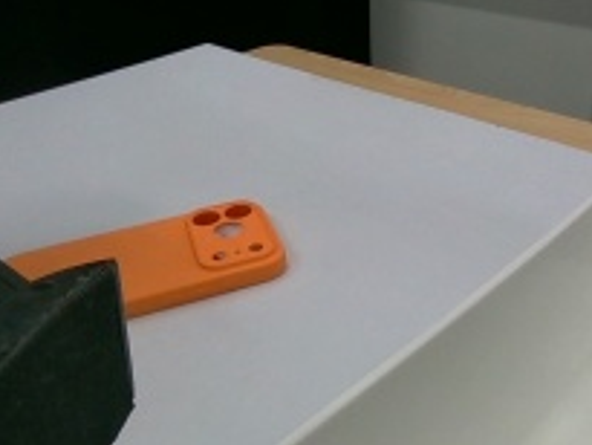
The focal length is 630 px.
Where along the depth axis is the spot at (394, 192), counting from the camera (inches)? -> 16.1
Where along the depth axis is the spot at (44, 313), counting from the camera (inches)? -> 2.9
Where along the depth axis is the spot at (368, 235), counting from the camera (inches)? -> 14.4
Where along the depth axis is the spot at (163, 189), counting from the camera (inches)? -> 17.6
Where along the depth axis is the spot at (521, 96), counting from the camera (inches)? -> 63.2
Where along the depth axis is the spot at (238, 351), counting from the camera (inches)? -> 11.5
